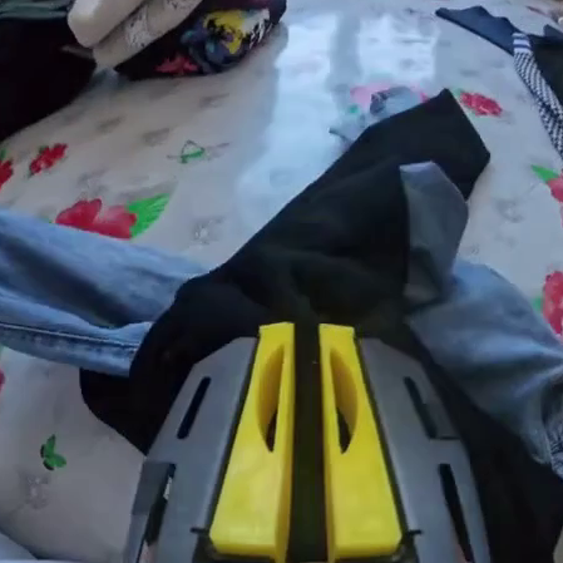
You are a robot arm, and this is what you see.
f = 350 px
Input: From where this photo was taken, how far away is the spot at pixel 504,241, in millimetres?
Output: 372 millimetres
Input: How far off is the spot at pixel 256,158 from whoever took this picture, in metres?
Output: 0.462 metres
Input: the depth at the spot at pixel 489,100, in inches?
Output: 20.6 inches
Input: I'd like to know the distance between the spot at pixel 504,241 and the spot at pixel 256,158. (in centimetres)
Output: 33.2 centimetres
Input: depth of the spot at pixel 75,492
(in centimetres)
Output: 26.6 centimetres
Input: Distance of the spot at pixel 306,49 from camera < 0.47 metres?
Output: No
